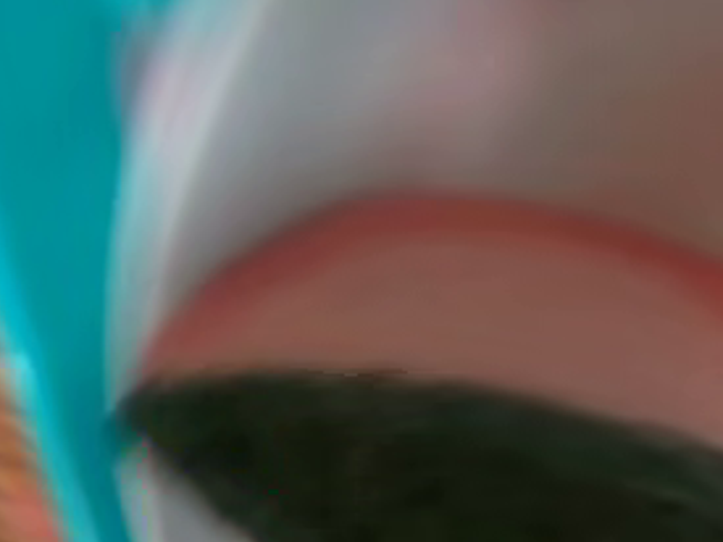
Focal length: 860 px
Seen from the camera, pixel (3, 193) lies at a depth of 9 centimeters.
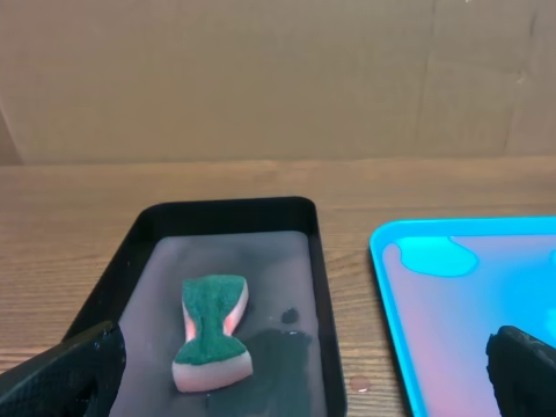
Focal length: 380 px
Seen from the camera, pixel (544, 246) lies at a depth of 37 centimeters.
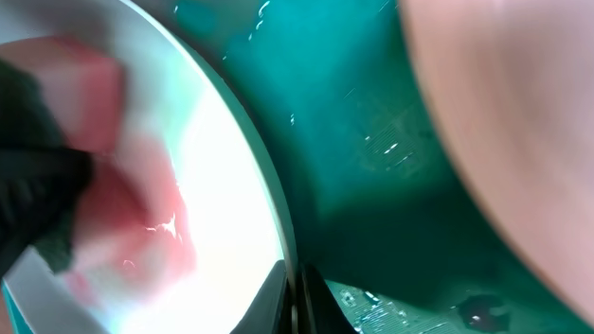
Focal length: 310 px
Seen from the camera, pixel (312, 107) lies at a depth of 9 centimeters.
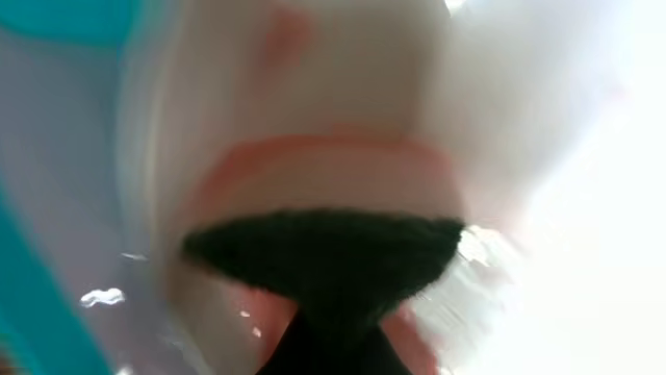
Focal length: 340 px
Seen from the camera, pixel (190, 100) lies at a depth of 8 centimeters.
